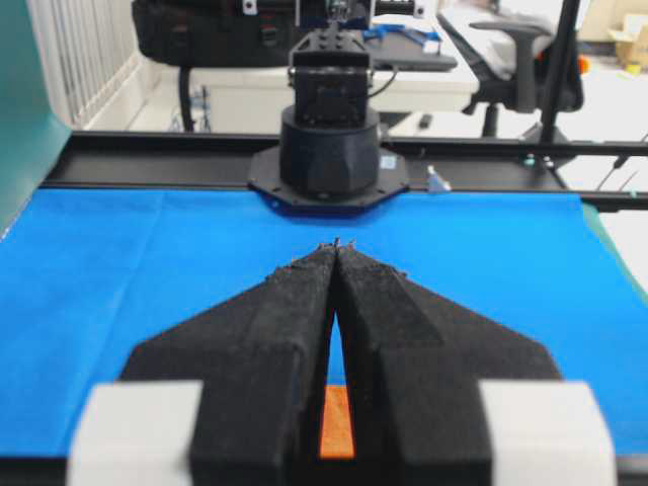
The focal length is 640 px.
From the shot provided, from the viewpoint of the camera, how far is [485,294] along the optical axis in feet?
0.484

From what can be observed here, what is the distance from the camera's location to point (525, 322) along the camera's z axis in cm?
12.4

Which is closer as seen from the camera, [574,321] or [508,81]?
[574,321]

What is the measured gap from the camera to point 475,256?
0.153m

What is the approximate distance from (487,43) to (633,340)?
1779 mm

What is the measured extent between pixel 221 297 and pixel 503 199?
39.7cm

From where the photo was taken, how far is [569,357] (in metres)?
0.106

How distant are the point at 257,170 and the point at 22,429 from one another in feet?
2.538

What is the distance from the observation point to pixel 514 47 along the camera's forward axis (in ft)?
5.576

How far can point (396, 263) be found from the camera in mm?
693

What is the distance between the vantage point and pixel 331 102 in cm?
74.7

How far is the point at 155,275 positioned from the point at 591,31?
13.513 ft

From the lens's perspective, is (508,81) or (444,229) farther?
(508,81)

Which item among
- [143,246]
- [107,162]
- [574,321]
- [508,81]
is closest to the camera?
[574,321]

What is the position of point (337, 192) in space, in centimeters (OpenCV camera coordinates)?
(3.0, -5.6, 78.3)

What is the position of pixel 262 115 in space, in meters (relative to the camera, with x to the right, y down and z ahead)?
(-0.113, -0.279, 1.462)

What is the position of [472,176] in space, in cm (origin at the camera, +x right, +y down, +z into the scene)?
(22.1, -8.6, 89.0)

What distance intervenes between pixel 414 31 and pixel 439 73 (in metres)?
0.250

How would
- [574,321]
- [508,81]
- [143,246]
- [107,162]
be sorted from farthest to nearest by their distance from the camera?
[508,81] → [107,162] → [143,246] → [574,321]

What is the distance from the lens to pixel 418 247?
2.368 ft

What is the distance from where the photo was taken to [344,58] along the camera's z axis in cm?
72.6

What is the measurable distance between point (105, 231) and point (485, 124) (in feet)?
4.330
